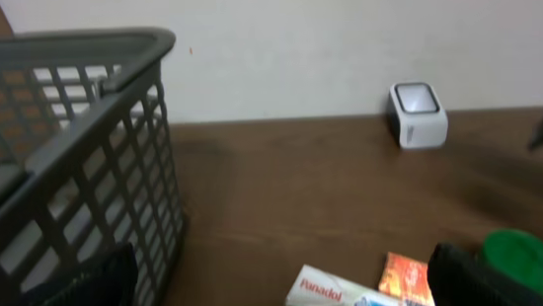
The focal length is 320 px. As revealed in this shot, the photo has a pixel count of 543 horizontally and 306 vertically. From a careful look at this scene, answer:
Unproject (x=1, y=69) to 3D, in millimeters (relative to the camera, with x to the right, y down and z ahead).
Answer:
(-313, -97, 376)

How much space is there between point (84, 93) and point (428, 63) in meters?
0.607

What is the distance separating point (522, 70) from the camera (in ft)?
2.076

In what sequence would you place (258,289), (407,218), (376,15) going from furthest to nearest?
(376,15), (407,218), (258,289)

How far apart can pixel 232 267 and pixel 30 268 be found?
27.1cm

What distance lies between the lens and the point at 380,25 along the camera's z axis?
0.596m

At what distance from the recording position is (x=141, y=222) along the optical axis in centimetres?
30.0

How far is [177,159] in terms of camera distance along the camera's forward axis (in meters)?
0.617

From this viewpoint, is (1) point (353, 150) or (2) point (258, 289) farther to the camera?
(1) point (353, 150)

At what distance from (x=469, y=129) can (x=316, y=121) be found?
306mm

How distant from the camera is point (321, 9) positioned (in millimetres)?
585

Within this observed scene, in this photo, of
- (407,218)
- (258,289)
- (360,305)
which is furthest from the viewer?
(407,218)

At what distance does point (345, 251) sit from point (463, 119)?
0.431 meters

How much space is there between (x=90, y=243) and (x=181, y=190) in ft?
1.056

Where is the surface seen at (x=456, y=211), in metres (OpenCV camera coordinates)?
(0.272, 0.086, 0.461)

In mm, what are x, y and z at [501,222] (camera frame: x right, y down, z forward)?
(323, 98, 438)

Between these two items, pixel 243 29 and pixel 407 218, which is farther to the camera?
pixel 243 29

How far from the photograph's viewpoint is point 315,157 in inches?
23.20

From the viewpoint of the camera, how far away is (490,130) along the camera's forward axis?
61.5 cm

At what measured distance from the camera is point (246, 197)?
51.9 centimetres

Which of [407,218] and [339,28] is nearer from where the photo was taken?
[407,218]

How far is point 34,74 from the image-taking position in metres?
0.383

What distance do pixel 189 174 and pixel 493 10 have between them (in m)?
0.637
